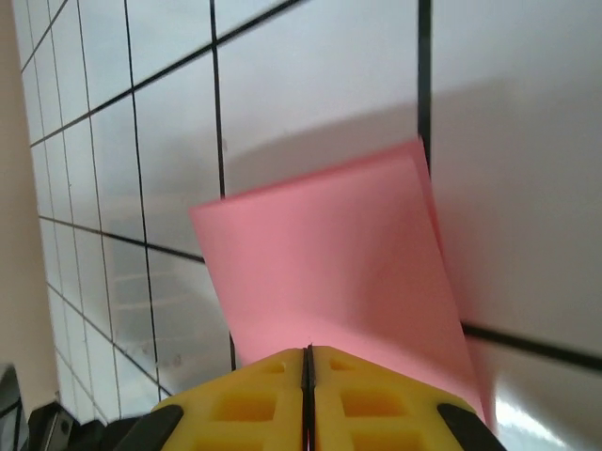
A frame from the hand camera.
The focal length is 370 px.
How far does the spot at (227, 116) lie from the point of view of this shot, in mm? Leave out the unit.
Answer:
161
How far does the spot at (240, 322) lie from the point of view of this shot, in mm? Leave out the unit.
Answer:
171
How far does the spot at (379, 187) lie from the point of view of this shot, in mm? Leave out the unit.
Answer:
104
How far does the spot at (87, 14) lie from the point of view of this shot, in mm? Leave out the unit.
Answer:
280
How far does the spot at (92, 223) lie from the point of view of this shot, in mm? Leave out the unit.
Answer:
335
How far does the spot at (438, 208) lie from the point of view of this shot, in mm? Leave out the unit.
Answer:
97
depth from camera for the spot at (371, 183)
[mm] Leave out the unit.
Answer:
105
